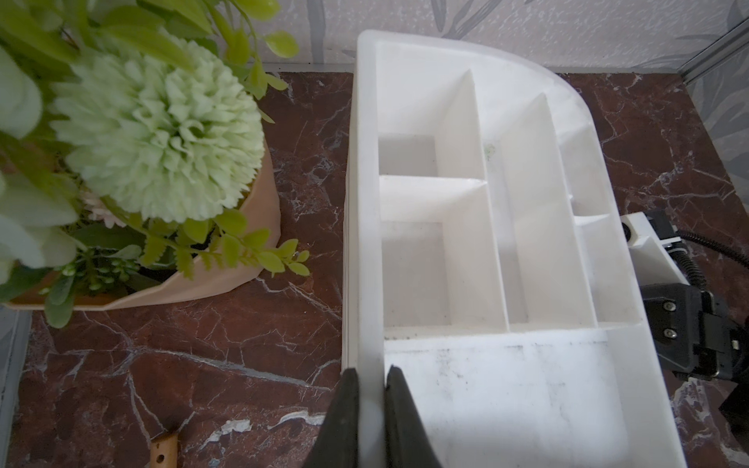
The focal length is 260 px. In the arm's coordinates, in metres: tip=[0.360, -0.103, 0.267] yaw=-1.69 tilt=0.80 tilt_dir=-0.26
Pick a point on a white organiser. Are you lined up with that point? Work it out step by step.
White organiser: pixel (492, 293)
Going straight down, the gripper lands at: (373, 381)
Offset right in the picture ≈ 0.060 m
Offset up in the picture ≈ 0.031 m
Picture right, in the arm's axes = (cos(yaw), sin(yaw)) = (cos(-1.69), sin(-1.69)) = (-0.119, -0.993)
Picture up, in the arm's axes = (-sin(yaw), cos(yaw)) = (0.993, -0.119)
Move = offset right × picture right + offset up × picture up = 0.060 × (-0.119, -0.993) + 0.031 × (0.993, -0.119) = (0.024, -0.063) m
New position = tip + move = (0.360, -0.103) + (0.024, -0.063) = (0.384, -0.166) m
Distance to move = √(0.024² + (-0.063)²) = 0.067 m
Lined up (within 0.02 m)? 0.067 ≥ 0.02, so no
